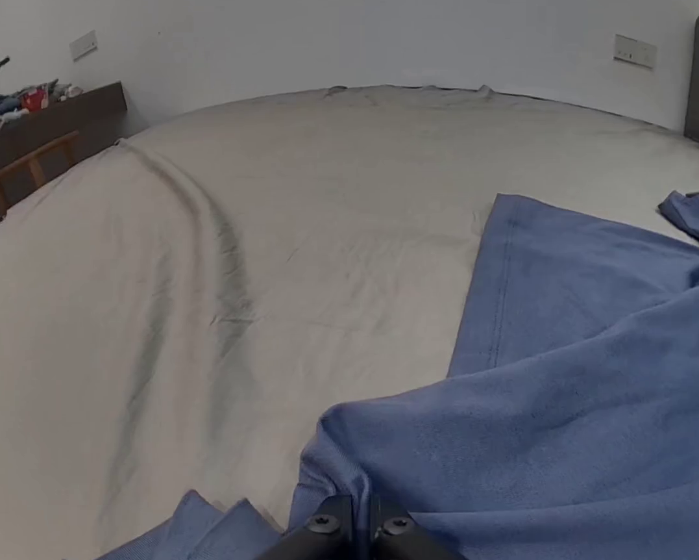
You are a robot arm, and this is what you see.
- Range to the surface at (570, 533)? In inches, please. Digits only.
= 3.3
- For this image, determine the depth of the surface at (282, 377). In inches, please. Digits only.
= 5.8
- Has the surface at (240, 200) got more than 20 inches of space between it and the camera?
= No.
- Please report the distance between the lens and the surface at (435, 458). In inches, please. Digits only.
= 4.4
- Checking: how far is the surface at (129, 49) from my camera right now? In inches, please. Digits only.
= 48.0
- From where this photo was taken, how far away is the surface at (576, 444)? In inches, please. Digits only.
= 4.4
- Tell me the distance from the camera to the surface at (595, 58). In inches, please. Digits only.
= 37.7
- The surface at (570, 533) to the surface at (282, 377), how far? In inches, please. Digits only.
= 4.9
